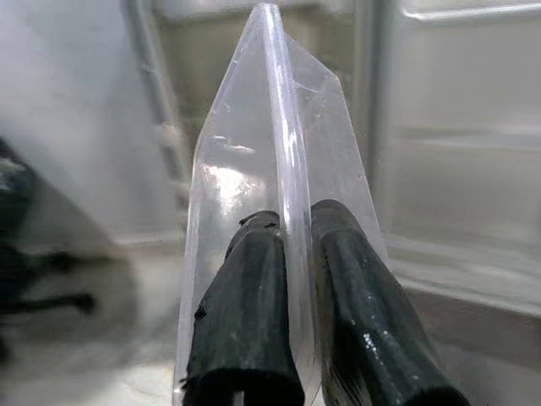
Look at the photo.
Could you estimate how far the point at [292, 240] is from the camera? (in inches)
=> 3.0 inches
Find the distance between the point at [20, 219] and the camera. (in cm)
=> 89.9 centimetres
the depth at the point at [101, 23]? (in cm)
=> 94.3 centimetres
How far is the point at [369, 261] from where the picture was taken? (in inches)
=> 2.5 inches
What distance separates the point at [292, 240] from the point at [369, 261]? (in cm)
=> 1.9 centimetres
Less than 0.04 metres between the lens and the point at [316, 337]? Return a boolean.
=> false
